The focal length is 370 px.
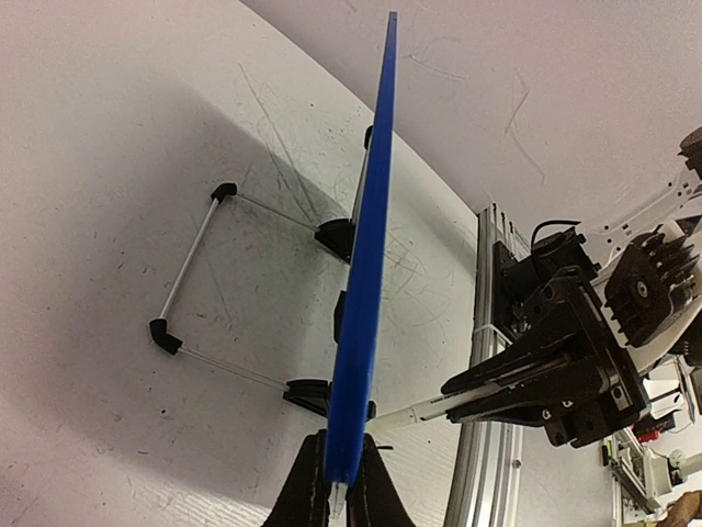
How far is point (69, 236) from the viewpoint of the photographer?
0.21m

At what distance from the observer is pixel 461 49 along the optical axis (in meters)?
0.53

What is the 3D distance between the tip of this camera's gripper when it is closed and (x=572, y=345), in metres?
0.15

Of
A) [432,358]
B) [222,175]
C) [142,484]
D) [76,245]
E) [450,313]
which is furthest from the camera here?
[450,313]

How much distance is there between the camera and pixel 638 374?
0.15 m

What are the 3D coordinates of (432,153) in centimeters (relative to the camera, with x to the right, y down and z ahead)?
(16.6, -18.9, 65.1)

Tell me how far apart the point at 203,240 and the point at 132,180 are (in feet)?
0.26

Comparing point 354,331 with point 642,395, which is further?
point 642,395

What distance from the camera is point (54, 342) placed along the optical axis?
17.5cm

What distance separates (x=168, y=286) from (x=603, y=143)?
694 mm

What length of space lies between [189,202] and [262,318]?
11.3 cm

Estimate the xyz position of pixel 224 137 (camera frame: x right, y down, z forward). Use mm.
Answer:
(-118, -119, 351)

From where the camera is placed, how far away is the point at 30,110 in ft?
0.73

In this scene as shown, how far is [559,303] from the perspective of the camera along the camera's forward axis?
0.595 feet

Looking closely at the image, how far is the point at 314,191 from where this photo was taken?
39.7cm

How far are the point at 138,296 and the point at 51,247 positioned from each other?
0.237ft

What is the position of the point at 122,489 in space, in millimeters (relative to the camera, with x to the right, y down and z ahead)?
(-125, 133, 159)

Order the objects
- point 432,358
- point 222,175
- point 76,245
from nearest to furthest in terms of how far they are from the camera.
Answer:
point 76,245 → point 222,175 → point 432,358

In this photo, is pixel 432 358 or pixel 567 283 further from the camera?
pixel 432 358

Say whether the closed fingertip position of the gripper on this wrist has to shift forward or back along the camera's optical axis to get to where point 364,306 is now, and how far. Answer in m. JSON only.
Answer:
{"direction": "back", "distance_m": 0.030}

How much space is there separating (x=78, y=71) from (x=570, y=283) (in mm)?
443

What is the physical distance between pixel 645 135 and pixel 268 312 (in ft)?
2.27

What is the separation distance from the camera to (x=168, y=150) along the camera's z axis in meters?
0.30

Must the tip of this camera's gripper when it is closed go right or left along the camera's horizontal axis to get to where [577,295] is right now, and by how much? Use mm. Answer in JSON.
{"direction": "right", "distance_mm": 133}

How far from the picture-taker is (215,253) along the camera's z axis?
0.28 m

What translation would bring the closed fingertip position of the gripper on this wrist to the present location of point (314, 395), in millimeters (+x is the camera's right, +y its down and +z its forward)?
(-20, 50, 168)

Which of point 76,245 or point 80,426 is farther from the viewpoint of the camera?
point 76,245
